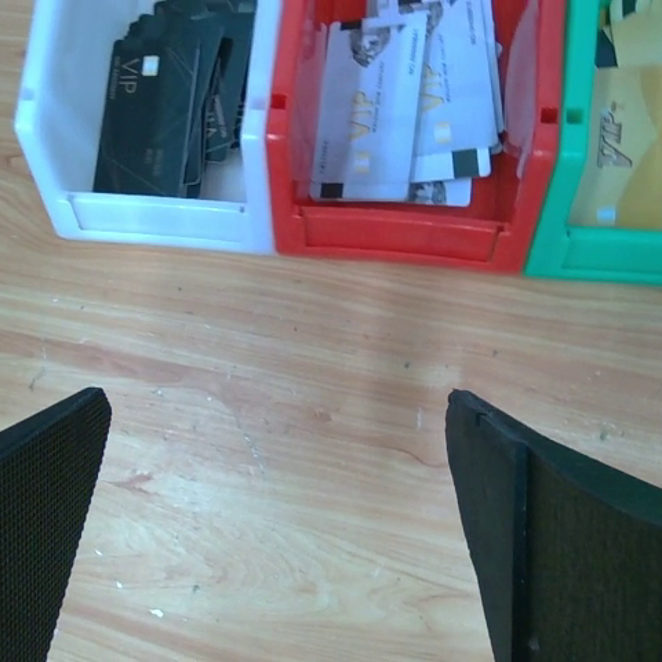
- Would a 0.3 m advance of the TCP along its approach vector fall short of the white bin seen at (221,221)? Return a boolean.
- False
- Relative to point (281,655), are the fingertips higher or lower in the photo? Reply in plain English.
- The fingertips are higher in the photo.
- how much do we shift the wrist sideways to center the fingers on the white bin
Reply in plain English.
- Just about 0.034 m to the left.
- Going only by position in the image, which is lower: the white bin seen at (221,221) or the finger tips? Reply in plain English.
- In the image, the finger tips appear lower than the white bin seen at (221,221).
